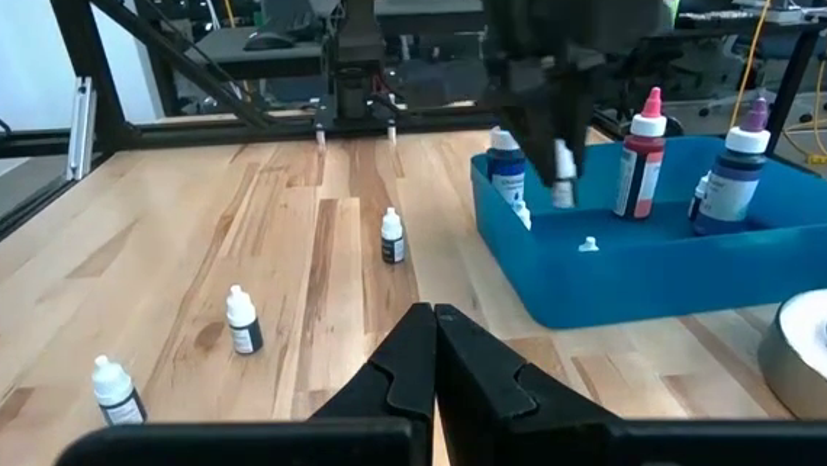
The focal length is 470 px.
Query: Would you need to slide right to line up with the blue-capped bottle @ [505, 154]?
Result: yes
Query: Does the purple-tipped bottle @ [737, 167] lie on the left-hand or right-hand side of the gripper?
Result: right
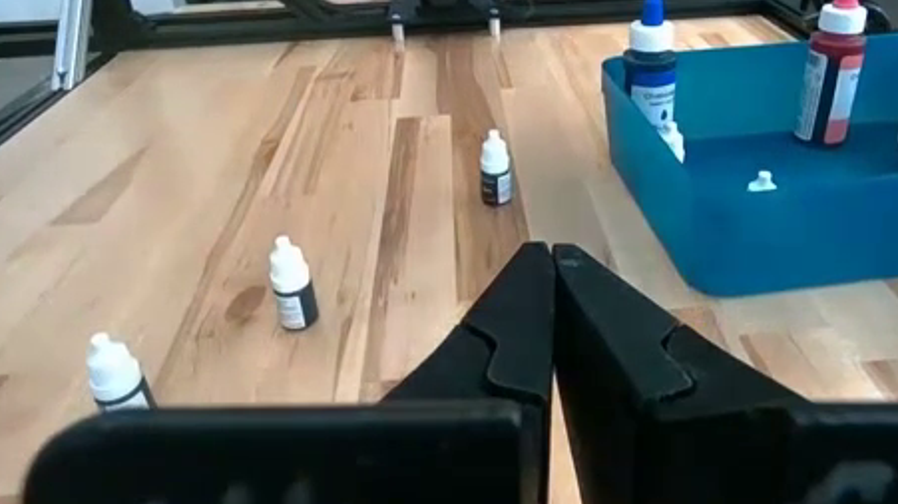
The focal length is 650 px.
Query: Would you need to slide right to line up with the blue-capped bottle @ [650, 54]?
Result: yes
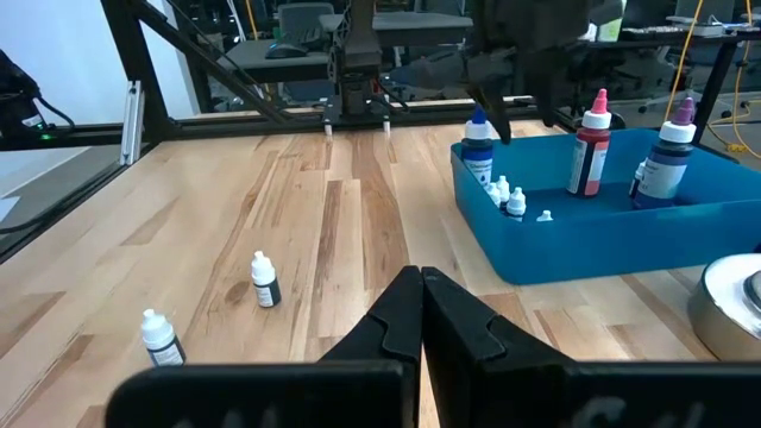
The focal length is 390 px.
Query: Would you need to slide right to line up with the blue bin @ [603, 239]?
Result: yes
